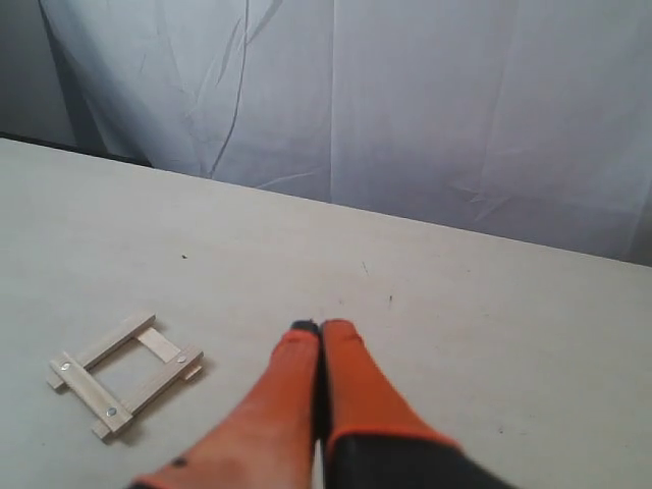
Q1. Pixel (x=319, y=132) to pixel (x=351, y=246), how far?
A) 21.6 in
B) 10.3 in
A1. B

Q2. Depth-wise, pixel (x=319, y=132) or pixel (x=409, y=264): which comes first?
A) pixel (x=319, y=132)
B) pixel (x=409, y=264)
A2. B

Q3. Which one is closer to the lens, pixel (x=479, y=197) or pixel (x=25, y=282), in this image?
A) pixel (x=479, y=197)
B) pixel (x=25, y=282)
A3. B

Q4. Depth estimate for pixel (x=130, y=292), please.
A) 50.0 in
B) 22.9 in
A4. B

